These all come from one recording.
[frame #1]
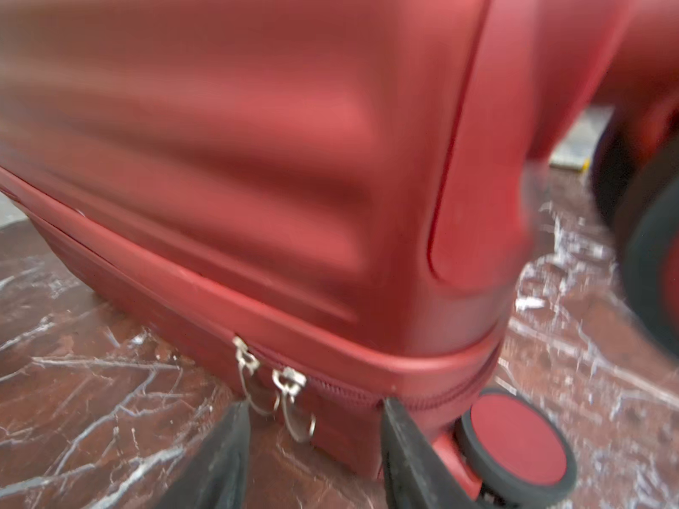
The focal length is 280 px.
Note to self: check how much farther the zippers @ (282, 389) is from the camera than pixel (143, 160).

0.028 m.

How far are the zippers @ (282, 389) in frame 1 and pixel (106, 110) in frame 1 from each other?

0.117 m.

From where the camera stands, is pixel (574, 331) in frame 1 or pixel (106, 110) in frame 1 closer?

Pixel (106, 110) in frame 1.

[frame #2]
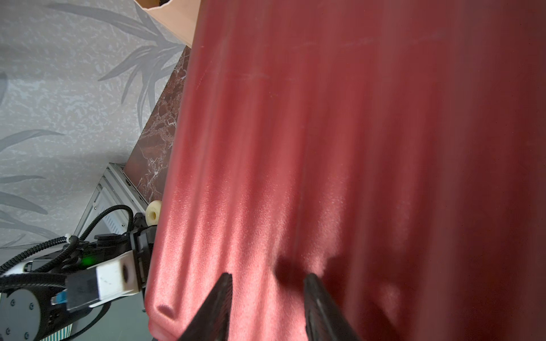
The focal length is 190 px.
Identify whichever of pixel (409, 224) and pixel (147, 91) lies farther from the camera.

Pixel (147, 91).

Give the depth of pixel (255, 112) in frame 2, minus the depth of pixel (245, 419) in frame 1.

0.042 m.

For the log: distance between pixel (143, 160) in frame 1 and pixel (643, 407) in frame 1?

0.347 m.

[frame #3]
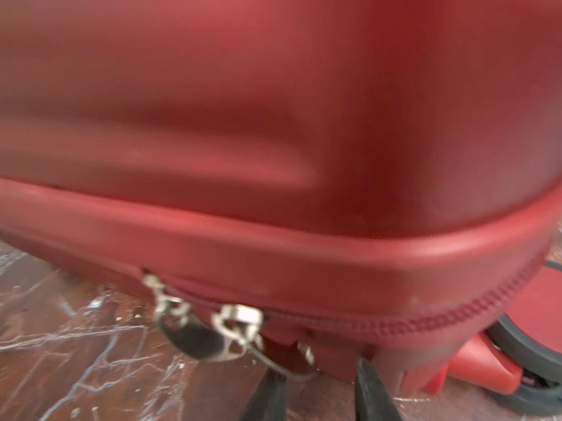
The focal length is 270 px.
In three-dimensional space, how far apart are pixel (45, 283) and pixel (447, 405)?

0.341 m.

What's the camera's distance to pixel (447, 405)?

0.128 m.

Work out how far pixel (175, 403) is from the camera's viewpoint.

0.174 m.

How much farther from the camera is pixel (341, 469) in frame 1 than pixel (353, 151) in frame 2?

0.094 m.

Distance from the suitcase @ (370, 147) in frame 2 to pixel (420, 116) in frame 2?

0.024 m.

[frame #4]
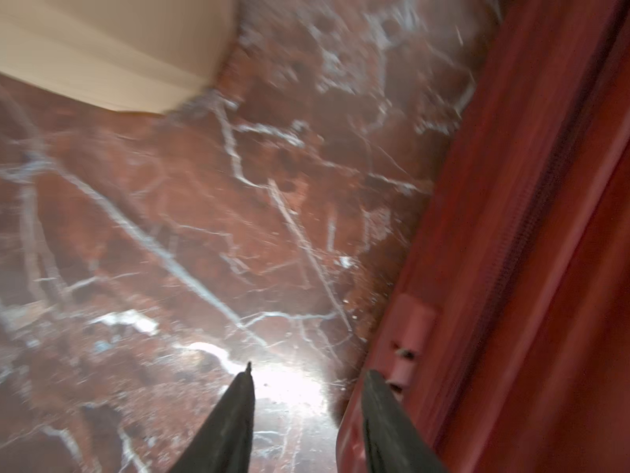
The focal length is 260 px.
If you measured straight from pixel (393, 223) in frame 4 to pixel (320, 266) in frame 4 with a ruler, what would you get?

0.073 m.

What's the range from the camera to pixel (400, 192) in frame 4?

0.232 m.

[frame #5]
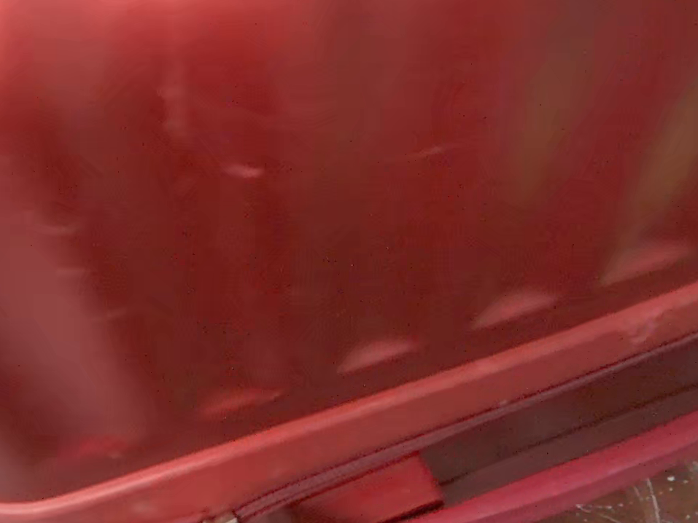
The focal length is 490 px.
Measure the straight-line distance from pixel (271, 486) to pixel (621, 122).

0.081 m.

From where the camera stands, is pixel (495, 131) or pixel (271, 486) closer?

Pixel (495, 131).

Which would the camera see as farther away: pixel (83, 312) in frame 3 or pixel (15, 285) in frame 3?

Pixel (15, 285) in frame 3.

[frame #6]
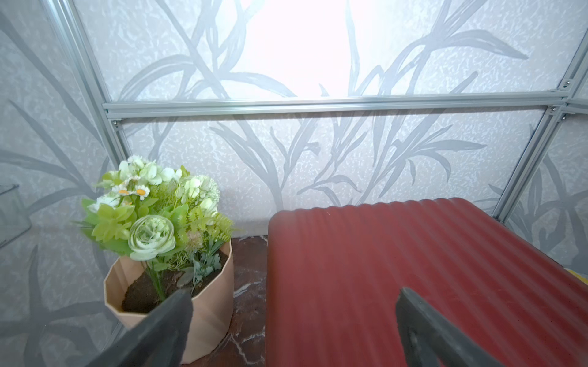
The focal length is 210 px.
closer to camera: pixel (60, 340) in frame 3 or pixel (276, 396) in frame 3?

Pixel (276, 396) in frame 3.

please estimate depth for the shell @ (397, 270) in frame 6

0.265 m.

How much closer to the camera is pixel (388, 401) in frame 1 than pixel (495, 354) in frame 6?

0.097 m.

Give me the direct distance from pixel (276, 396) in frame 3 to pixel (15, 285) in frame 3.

0.326 m.

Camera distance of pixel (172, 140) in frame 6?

0.539 m.

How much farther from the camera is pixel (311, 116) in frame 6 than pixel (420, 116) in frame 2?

0.469 m.

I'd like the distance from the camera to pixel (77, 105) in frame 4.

0.207 m.

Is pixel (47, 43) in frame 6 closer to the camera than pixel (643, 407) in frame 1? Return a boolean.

False

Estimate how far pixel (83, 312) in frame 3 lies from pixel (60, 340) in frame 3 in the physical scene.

0.022 m.

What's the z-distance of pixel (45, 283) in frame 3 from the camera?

0.284 m.

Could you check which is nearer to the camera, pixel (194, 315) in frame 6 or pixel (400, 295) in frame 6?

Pixel (400, 295) in frame 6.

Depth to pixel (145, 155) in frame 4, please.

0.214 m.

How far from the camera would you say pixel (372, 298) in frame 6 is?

0.233 m.

